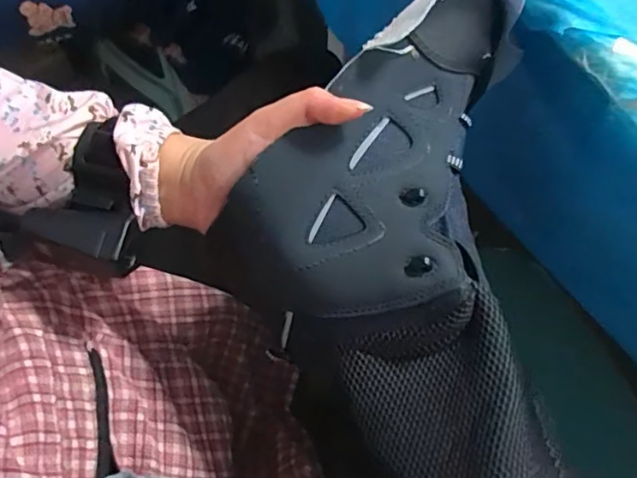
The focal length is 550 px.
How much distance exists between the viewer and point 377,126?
0.305 meters

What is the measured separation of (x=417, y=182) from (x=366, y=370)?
10.5cm

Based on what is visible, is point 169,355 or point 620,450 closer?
point 169,355

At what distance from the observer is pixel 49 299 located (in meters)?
0.351

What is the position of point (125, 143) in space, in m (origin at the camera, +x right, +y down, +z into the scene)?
(-0.108, -0.053, 0.306)

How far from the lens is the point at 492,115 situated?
0.455 meters

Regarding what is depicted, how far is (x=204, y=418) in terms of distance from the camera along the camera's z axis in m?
0.403

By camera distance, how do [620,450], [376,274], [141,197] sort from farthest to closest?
[620,450] > [141,197] > [376,274]

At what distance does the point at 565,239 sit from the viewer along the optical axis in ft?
1.522

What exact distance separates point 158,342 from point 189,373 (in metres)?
0.032

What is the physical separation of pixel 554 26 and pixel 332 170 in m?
0.162

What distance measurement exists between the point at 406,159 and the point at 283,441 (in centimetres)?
28.1

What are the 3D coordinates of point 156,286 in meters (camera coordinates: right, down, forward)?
(-0.127, 0.037, 0.430)

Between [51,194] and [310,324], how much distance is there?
0.175 meters

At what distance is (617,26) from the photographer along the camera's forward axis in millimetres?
320

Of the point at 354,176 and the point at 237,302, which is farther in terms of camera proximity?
the point at 237,302

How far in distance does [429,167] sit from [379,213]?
41mm

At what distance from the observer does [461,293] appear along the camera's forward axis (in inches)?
10.56

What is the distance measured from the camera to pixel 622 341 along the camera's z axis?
47.4 cm

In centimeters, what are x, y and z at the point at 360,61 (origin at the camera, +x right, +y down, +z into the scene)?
(2.3, -9.7, 30.4)

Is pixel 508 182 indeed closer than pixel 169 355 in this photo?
No

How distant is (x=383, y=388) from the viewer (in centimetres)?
28.5

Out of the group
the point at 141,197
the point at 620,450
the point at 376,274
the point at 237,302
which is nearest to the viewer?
the point at 376,274
